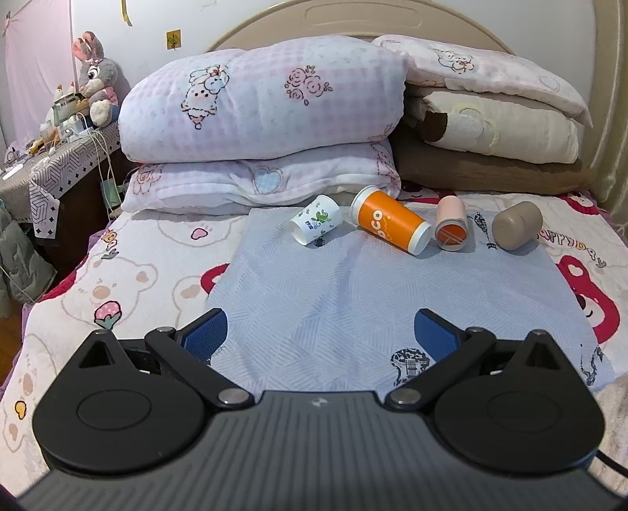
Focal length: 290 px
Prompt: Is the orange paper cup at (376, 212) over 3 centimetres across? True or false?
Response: True.

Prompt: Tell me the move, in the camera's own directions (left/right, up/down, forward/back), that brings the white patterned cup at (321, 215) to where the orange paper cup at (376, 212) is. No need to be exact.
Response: Right by 9 centimetres, up by 1 centimetre and back by 2 centimetres.

